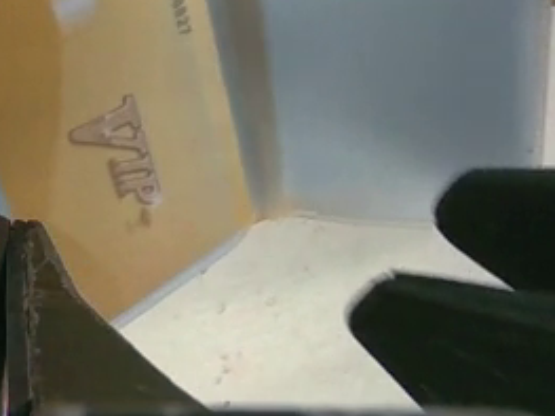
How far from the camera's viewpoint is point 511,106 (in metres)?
0.205

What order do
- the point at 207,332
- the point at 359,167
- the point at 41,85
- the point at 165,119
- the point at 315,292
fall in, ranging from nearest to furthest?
the point at 41,85, the point at 165,119, the point at 359,167, the point at 207,332, the point at 315,292

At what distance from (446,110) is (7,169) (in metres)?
0.094

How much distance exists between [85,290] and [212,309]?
0.061 m

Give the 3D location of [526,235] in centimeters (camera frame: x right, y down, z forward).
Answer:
(4.3, 0.4, 18.2)

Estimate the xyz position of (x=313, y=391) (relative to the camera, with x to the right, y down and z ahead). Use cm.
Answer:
(0.9, 5.6, 30.0)

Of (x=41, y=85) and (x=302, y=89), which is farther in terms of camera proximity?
(x=302, y=89)

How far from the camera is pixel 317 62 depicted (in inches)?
7.94

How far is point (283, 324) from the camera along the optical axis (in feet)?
0.896

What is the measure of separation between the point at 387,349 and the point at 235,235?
6.9 centimetres

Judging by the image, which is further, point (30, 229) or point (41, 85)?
point (41, 85)

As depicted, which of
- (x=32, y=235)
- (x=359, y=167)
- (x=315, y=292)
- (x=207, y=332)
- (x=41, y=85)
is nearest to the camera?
(x=32, y=235)

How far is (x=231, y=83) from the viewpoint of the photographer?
197 millimetres

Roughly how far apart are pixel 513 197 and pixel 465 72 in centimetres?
3.4

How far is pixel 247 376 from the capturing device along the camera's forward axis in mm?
275

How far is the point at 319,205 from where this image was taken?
224 mm

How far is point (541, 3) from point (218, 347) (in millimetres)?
122

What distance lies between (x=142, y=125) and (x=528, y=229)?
0.073 m

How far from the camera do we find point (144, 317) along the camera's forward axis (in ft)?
0.773

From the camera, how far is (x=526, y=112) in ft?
0.678

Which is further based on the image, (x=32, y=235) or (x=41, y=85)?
(x=41, y=85)

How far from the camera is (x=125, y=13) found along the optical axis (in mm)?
169

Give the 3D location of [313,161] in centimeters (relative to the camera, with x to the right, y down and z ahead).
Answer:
(0.7, -1.1, 21.7)
